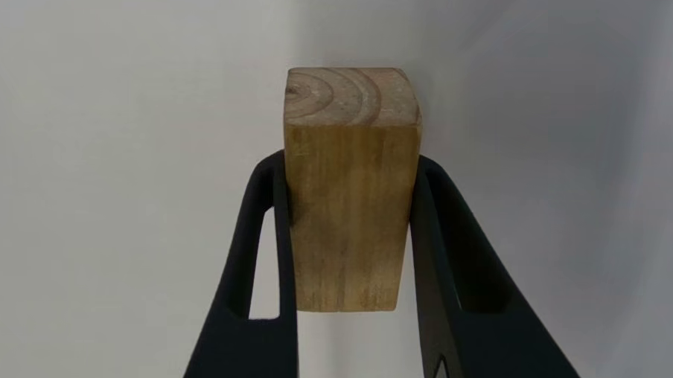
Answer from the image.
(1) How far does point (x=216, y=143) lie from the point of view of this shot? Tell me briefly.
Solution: The camera sees point (x=216, y=143) at a depth of 161 mm.
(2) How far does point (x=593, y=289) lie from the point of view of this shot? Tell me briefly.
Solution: The camera sees point (x=593, y=289) at a depth of 163 mm.
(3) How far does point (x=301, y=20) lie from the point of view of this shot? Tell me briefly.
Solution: The camera sees point (x=301, y=20) at a depth of 137 mm.
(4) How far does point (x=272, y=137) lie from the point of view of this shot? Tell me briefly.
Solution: The camera sees point (x=272, y=137) at a depth of 156 mm.
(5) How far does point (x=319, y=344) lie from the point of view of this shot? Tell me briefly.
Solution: The camera sees point (x=319, y=344) at a depth of 198 mm.
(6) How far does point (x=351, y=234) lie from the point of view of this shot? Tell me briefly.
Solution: The camera sees point (x=351, y=234) at a depth of 117 mm.
